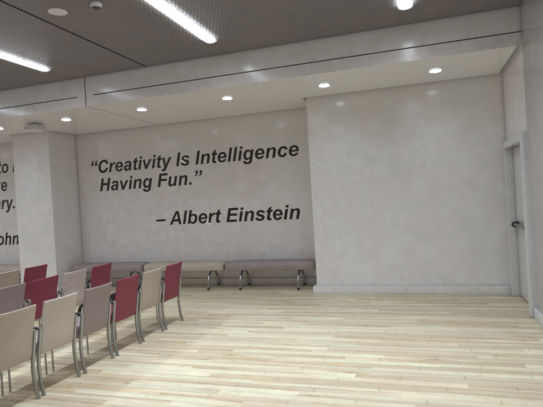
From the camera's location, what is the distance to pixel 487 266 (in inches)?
299

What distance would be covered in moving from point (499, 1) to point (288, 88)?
3.19 m

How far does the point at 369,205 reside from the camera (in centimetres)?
813

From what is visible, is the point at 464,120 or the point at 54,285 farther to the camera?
the point at 464,120

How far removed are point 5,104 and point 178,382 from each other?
21.7ft

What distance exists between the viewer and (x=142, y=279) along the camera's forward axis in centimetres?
603

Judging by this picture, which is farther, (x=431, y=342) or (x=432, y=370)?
(x=431, y=342)

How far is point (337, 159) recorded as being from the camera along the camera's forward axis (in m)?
8.28

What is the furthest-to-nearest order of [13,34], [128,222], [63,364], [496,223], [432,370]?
[128,222] → [496,223] → [13,34] → [63,364] → [432,370]

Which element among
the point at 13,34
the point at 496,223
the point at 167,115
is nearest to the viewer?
the point at 13,34

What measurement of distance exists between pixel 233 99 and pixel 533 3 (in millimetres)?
4612

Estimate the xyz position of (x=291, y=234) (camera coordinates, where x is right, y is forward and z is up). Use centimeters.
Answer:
(41, 945, -61)

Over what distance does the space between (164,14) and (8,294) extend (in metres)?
3.78

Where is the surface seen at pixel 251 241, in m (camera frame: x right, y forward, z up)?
(-0.42, 9.72, -0.77)

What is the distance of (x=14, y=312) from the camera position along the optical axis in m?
4.08

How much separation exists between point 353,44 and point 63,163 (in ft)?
23.5

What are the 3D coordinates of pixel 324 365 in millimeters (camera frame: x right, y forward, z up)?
(537, 4785, -1649)

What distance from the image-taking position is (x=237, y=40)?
6652 millimetres

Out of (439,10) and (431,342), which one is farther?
(439,10)

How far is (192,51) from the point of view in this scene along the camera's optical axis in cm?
700

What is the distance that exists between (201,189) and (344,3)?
5.44 meters

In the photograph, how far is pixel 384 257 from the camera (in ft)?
26.5

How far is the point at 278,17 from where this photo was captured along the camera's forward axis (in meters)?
5.89
